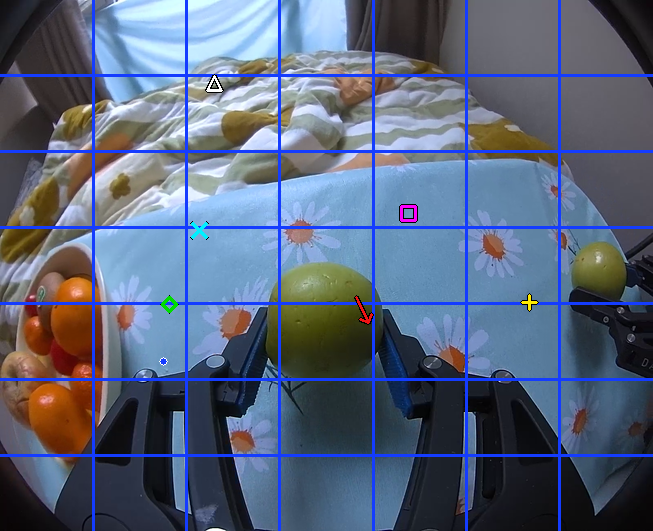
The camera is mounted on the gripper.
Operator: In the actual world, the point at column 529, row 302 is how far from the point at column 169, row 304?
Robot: 26.1 cm
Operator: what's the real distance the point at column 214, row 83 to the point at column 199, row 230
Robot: 82.0 cm
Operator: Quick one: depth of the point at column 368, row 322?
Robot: 8.9 cm
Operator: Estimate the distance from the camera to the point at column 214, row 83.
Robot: 68.5 cm
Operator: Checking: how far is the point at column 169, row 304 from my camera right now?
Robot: 15.0 cm
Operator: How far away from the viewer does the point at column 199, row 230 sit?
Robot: 17.9 cm
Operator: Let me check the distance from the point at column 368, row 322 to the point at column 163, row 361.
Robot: 13.8 cm
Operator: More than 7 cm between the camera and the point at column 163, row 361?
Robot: yep
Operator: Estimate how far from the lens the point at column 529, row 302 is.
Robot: 13.7 cm
